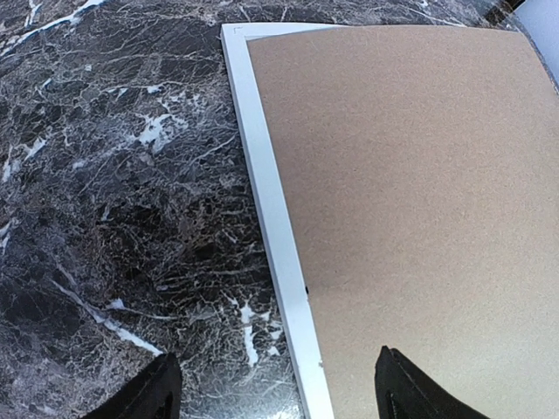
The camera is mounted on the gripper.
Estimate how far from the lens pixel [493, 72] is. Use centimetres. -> 24.4
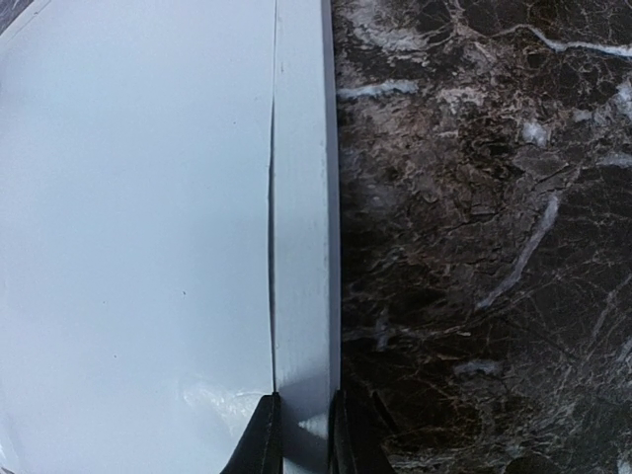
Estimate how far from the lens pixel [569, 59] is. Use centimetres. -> 7.8
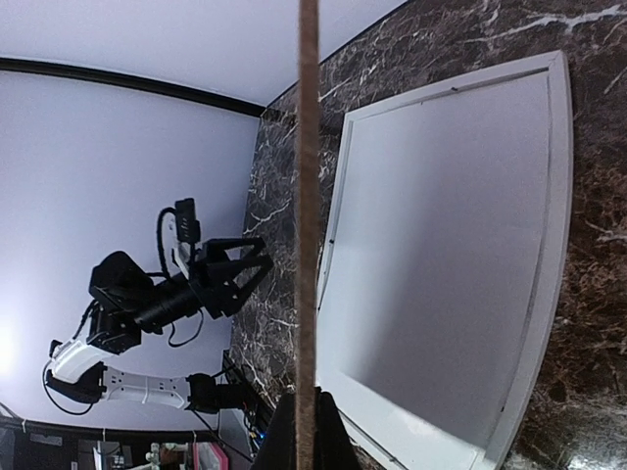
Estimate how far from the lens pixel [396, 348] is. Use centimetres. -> 35.6
